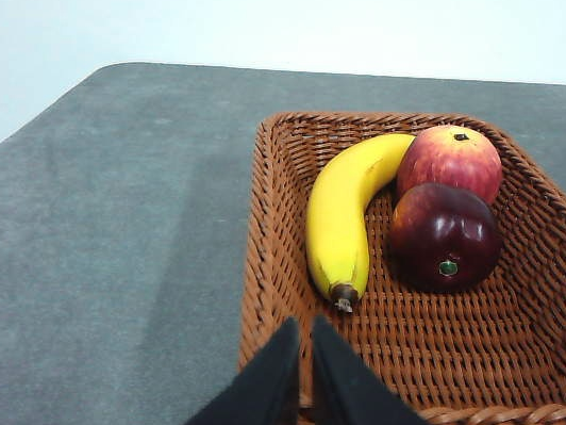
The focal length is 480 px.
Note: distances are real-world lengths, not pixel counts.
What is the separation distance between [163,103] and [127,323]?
359 mm

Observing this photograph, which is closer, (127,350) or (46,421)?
(46,421)

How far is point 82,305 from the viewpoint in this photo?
295mm

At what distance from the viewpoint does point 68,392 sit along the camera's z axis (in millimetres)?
244

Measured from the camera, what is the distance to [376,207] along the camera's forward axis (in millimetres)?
382

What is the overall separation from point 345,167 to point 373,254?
65 millimetres

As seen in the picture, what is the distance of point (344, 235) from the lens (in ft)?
0.926

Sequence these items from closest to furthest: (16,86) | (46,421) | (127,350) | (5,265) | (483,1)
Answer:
(46,421)
(127,350)
(5,265)
(483,1)
(16,86)

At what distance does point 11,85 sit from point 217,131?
0.396m

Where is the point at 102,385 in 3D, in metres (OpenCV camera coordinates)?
(-0.090, 0.086, 0.248)

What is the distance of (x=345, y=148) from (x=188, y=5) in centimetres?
38.4

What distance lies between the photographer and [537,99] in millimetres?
642

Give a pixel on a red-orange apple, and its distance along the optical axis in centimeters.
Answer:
(449,160), 31.4 centimeters

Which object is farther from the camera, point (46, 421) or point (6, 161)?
point (6, 161)

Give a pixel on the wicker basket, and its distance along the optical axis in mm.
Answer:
(489, 363), 252 mm

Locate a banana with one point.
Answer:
(346,219)

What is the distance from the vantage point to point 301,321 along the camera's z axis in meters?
0.260

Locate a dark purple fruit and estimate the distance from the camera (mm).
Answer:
[444, 235], 268 mm

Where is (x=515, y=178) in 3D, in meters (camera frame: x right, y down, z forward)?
(0.164, -0.024, 0.335)

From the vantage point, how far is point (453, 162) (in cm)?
31.3

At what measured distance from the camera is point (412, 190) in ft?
0.977
